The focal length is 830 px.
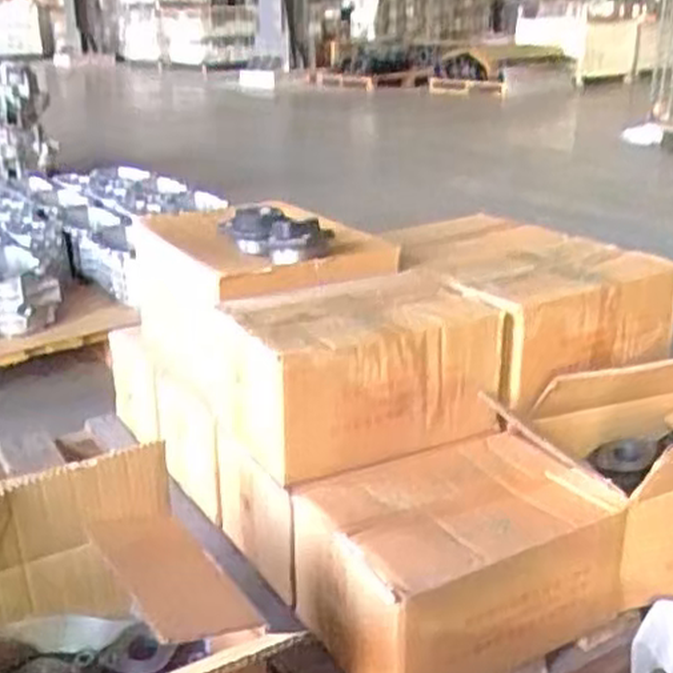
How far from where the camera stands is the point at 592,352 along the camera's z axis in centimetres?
115.9

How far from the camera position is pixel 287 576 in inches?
40.60

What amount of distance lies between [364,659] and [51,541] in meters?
0.34

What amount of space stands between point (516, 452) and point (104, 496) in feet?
1.65

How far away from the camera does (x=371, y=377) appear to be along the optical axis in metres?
0.98

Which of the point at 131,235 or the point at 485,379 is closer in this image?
the point at 485,379

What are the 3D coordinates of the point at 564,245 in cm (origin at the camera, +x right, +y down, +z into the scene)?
(35.0, -13.9, 129.7)

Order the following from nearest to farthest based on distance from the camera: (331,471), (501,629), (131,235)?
(501,629) < (331,471) < (131,235)

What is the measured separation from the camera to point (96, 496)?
2.777 ft

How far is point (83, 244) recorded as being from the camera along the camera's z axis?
7.106 feet

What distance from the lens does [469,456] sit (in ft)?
3.42

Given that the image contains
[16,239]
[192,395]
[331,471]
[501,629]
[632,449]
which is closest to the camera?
[501,629]

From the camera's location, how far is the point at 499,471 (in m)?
1.02

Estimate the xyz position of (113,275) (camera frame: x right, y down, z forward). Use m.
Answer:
(-0.575, -0.158, 2.130)

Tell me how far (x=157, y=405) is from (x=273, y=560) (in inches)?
18.78

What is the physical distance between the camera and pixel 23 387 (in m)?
1.74

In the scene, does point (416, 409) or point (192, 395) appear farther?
point (192, 395)

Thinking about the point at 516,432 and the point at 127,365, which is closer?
the point at 516,432

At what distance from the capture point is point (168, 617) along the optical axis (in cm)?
79.0

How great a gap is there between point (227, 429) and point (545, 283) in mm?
488

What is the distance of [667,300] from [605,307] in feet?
0.39

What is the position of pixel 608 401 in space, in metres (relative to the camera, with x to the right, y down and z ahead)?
(0.375, 0.090, 1.167)

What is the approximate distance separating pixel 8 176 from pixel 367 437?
1.81 meters
